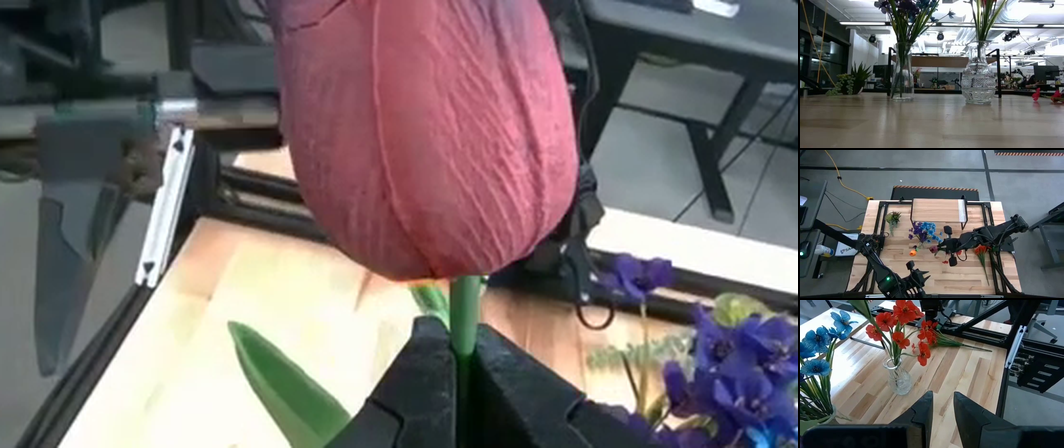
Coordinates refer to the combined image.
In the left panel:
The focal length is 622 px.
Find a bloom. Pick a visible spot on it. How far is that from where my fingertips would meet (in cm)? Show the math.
Where the fingertips would meet: at (466, 344), depth ≈ 10.9 cm
Bloom: at (425, 84), depth ≈ 7.7 cm
Ahead = object depth − fingertip depth = 7.7 − 10.9 = -3.2 cm
Right of the fingertips ≈ -0.8 cm
Down from the fingertips ≈ -3.7 cm
Total distance = √(ahead² + right² + down²) = √((-3.2)² + (-0.8)² + (-3.7)²) = 5.0 cm
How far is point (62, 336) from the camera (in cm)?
17.8
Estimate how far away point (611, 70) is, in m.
1.002
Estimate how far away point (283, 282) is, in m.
0.614
